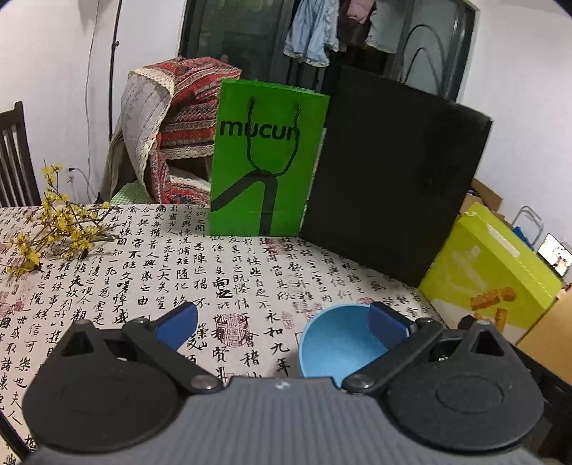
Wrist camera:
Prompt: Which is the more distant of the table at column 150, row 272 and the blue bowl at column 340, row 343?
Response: table

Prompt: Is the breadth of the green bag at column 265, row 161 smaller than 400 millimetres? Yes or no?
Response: Yes.

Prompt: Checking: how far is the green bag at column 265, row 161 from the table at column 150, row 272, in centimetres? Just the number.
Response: 25.6

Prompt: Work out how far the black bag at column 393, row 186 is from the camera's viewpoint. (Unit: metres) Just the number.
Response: 0.404

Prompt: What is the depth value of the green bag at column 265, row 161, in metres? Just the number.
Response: 0.424

